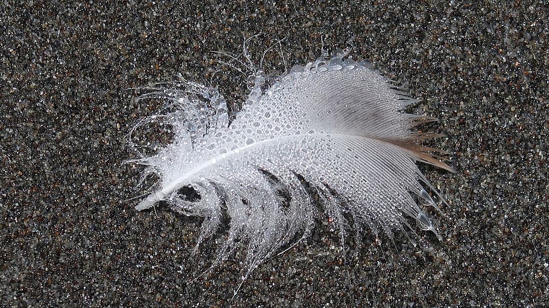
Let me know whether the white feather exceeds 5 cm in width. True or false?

false

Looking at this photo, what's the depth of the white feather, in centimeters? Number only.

8.5

